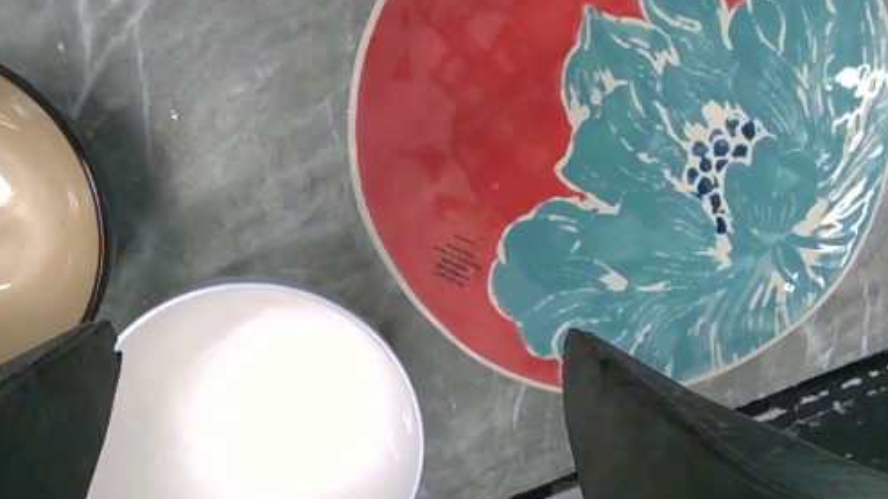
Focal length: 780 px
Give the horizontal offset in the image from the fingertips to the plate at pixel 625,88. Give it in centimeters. That's 10.7 centimeters right.
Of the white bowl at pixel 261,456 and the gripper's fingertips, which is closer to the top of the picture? The gripper's fingertips are closer to the top edge than the white bowl at pixel 261,456.
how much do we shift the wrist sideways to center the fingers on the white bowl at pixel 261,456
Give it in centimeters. 3.7 centimeters left, more or less.
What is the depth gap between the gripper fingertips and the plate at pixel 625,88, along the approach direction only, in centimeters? About 16.6 centimeters, forward only.
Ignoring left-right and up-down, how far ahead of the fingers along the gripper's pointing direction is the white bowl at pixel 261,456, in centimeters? I'd say 5.2 centimeters.
